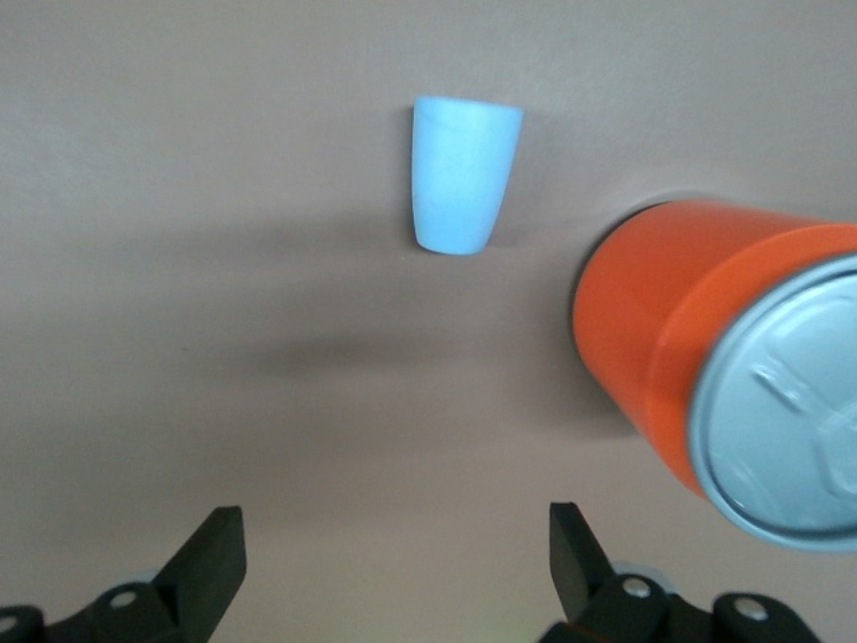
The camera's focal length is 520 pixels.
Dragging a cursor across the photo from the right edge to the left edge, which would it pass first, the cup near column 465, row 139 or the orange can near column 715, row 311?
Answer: The orange can.
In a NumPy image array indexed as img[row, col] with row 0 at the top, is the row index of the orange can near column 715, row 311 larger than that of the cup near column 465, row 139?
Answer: Yes.
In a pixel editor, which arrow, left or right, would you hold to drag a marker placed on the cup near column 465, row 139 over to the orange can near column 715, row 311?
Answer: Right.
